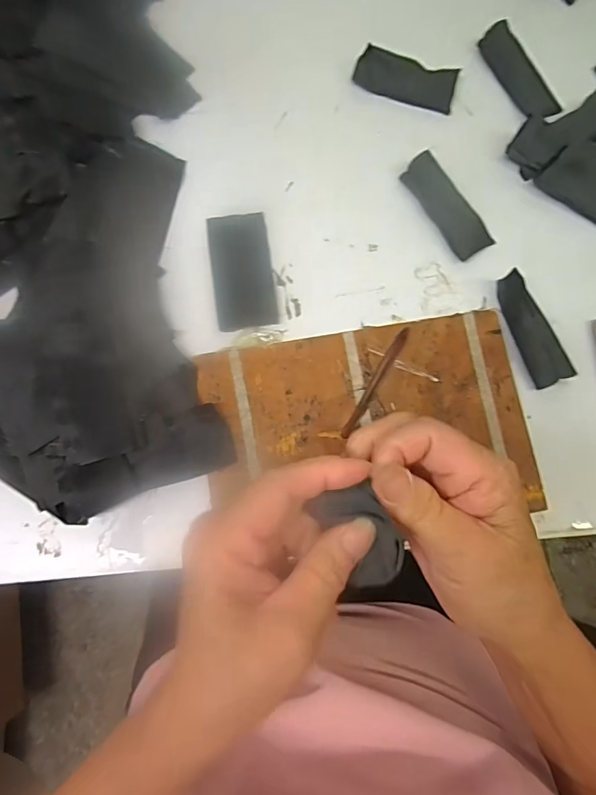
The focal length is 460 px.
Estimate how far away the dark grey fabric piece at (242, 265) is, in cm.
42.6
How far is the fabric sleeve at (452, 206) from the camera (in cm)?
43.3
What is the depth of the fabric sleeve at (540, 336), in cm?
40.3
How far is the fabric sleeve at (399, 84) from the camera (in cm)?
45.2
